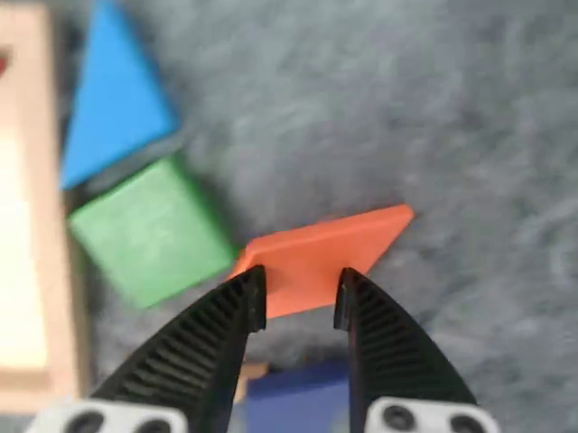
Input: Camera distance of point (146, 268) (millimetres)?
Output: ~118 mm
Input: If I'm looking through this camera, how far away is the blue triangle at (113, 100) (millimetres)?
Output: ~100 mm
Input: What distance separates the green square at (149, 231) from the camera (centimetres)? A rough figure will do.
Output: ~11 cm
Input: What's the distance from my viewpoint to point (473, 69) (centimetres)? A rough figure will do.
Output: ~11 cm
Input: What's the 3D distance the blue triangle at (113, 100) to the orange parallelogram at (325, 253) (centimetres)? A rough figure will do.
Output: ~7 cm
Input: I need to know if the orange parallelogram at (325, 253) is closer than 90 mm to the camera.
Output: no
